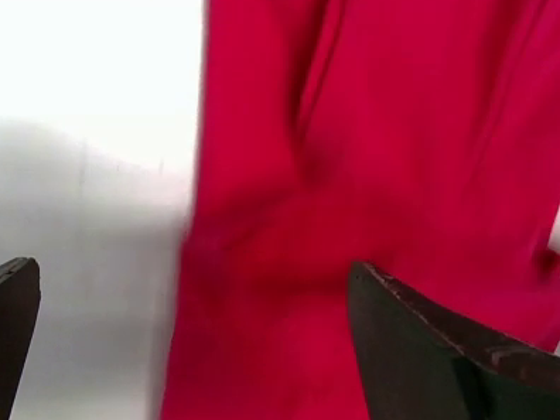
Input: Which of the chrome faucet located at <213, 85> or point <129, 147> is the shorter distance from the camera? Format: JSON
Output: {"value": null}
